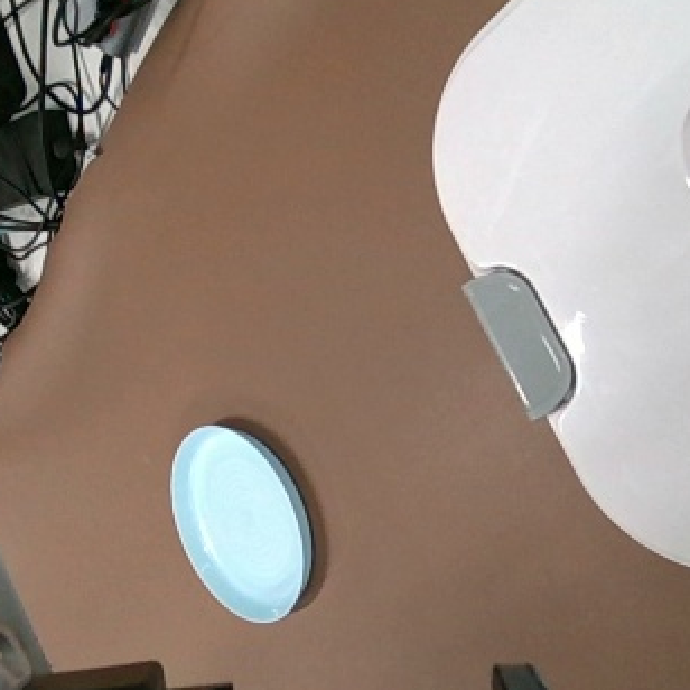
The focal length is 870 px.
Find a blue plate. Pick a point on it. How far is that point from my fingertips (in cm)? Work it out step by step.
Where the fingertips would meet: at (237, 684), depth ≈ 16.4 cm
Blue plate: at (240, 520), depth ≈ 79.0 cm
Forward = object depth - fingertip depth = 79.0 - 16.4 = 62.6 cm
Right of the fingertips ≈ -3.8 cm
Down from the fingertips ≈ 7.9 cm
Distance = sqrt(forward^2 + right^2 + down^2) = sqrt(62.6^2 + (-3.8)^2 + 7.9^2) = 63.2 cm
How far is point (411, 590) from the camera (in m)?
0.661
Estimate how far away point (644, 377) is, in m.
0.326
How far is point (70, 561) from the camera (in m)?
1.095
